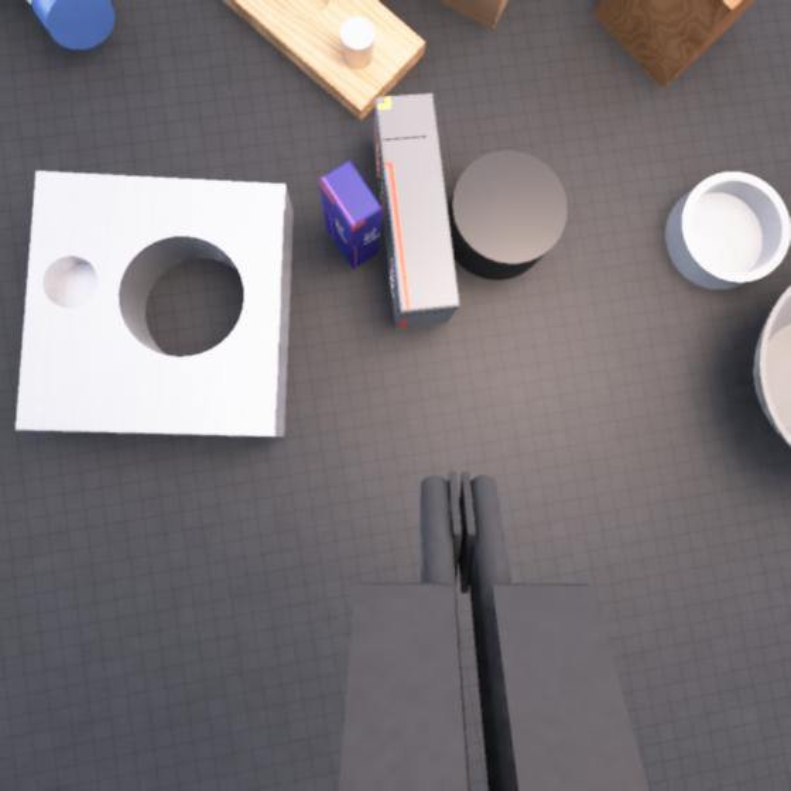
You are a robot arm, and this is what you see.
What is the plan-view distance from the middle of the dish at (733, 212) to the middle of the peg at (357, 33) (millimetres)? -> 203
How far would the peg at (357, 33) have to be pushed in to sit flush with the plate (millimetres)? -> 14
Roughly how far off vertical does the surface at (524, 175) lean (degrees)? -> 90
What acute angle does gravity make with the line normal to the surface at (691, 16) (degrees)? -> 90
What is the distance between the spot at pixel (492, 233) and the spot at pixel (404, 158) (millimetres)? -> 50
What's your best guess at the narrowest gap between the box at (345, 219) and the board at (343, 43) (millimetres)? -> 49
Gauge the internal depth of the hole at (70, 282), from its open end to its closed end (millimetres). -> 11
